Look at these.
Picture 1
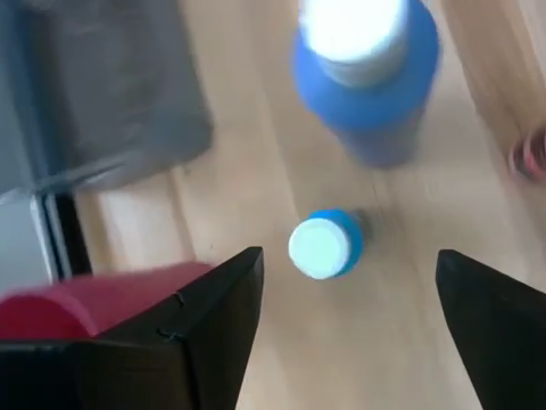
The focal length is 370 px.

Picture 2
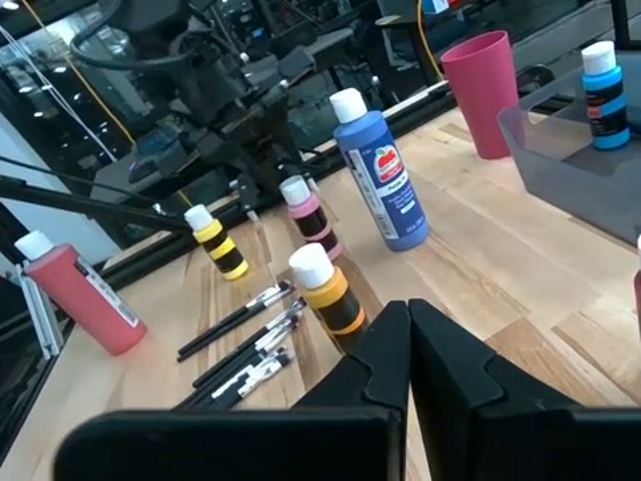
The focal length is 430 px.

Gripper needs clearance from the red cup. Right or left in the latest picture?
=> Left
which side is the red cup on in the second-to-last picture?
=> Left
